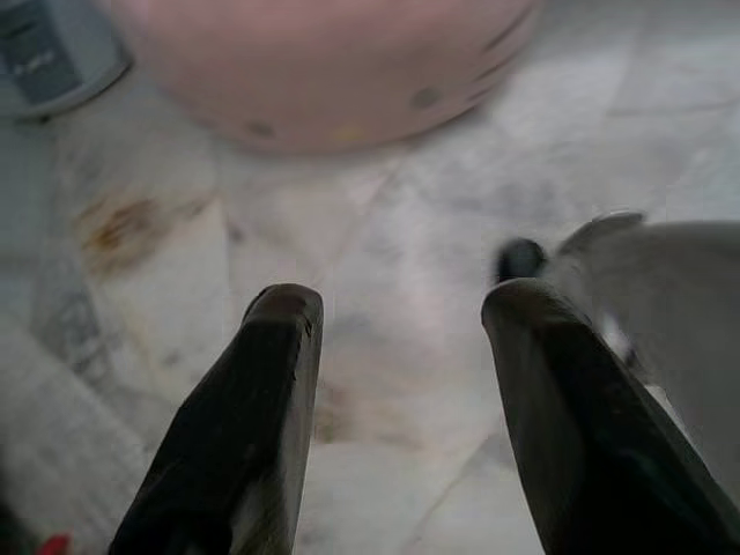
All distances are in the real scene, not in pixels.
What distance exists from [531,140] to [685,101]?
18.7 centimetres

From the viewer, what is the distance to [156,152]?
735 millimetres

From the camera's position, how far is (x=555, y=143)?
605mm

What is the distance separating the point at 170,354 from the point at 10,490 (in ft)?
1.377

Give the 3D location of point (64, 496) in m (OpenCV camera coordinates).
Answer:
(-0.528, 0.369, 0.792)

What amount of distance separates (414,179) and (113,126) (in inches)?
20.39

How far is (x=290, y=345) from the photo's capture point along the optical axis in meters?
0.070

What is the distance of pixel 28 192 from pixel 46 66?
211mm

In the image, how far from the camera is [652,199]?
59.2cm

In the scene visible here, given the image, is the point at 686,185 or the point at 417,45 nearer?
the point at 417,45

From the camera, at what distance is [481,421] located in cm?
65.3

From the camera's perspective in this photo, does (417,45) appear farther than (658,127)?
No

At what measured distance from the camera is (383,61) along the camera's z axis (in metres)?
0.430

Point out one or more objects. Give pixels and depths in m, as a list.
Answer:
- pink pillow (324, 69): 0.430 m

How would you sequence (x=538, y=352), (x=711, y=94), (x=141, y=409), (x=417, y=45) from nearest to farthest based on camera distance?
(x=538, y=352) < (x=417, y=45) < (x=711, y=94) < (x=141, y=409)

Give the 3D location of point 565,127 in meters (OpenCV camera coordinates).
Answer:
(0.244, -0.194, 0.601)

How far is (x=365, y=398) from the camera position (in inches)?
26.60

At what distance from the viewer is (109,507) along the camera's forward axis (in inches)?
30.58
